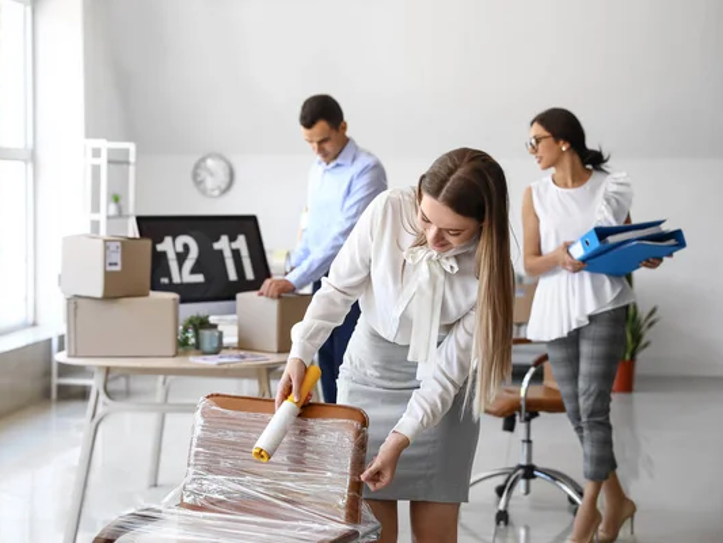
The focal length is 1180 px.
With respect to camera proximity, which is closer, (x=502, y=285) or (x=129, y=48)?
(x=502, y=285)

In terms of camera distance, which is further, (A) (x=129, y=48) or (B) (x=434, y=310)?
(A) (x=129, y=48)

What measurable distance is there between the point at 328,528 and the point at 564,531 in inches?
87.7

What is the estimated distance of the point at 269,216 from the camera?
808 cm

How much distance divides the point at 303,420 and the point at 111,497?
256cm

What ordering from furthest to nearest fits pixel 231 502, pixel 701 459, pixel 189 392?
pixel 189 392, pixel 701 459, pixel 231 502

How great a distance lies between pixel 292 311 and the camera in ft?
12.8

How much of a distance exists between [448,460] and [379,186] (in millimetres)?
2137

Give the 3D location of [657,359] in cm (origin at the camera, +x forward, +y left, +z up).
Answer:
(790, -197, -58)

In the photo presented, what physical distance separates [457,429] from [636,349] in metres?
4.94

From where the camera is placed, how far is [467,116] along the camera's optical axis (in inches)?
302

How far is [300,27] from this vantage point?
7.29m

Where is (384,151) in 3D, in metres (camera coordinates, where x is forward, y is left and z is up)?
(7.96, -0.15, 0.81)

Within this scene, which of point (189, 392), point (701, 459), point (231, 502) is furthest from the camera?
point (189, 392)

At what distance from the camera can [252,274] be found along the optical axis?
435 centimetres

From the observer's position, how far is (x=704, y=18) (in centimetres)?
707

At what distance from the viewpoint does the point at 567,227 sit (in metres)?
3.90

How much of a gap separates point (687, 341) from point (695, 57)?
6.19ft

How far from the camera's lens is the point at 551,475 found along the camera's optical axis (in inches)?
178

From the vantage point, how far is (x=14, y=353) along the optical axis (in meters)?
6.27

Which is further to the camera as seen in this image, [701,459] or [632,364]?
[632,364]

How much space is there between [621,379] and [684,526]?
2.86 meters

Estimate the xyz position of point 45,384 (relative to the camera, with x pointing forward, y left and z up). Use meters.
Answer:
(6.72, 1.80, -0.64)
